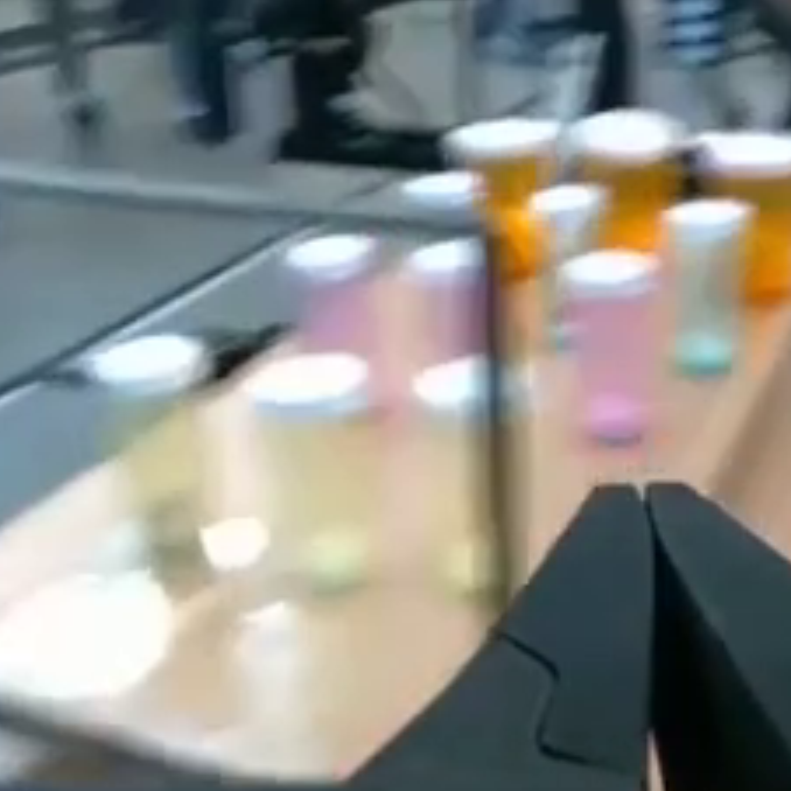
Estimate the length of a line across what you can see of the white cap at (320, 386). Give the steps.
Real span ≈ 3.3 cm
Edges: (243, 386), (369, 386)
Span in pixels = 369 - 243 = 126 px
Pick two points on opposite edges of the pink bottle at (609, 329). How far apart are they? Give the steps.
Real span ≈ 6.5 cm
Edges: (609, 253), (609, 442)
Span in pixels = 442 - 253 = 189 px
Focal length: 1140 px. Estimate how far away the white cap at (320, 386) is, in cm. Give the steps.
Distance = focal length * real span / span in pixels = 1140 * 3.3 / 126 = 29.9 cm
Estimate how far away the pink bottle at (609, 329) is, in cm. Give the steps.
Distance = focal length * real span / span in pixels = 1140 * 6.5 / 189 = 39.2 cm
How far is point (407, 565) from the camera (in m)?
0.323
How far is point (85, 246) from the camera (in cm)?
303.9
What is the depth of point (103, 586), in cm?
31.6
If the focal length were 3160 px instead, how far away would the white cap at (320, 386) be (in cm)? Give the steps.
Distance = focal length * real span / span in pixels = 3160 * 3.3 / 126 = 82.8 cm
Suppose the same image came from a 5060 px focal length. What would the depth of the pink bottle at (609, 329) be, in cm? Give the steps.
Distance = focal length * real span / span in pixels = 5060 * 6.5 / 189 = 174.0 cm
